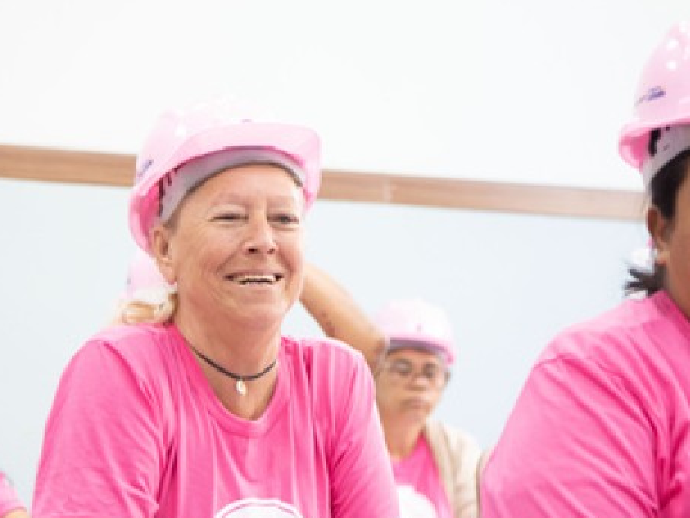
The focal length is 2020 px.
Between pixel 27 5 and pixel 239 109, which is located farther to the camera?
pixel 27 5

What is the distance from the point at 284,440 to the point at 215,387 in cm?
15

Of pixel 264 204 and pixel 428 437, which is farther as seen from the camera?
pixel 428 437

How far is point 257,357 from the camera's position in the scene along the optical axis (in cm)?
344

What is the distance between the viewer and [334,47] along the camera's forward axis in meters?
7.06

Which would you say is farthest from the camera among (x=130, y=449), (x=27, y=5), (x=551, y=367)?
(x=27, y=5)

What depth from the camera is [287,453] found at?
3.40m

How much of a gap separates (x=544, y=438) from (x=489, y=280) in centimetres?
486

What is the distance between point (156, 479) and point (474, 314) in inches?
160

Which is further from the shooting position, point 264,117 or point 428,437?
point 428,437

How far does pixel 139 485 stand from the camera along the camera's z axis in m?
3.23

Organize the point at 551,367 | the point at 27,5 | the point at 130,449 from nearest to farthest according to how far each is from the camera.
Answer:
the point at 551,367 < the point at 130,449 < the point at 27,5

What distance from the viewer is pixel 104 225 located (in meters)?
6.53

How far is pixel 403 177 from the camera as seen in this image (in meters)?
7.09

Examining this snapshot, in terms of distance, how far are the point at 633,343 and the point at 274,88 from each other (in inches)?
178

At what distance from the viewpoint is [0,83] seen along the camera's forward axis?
6.42m

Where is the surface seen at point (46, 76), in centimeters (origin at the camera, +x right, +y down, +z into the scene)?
(-97, -59, 650)

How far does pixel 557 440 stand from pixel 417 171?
15.7 ft

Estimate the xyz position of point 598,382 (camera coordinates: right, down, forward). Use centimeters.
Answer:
(30, 15, 245)

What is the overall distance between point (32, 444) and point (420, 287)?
1.52 m

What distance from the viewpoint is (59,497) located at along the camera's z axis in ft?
10.6

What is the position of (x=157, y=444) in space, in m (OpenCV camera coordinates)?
(-0.30, 0.30, 3.27)

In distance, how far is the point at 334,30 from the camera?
7.06 metres
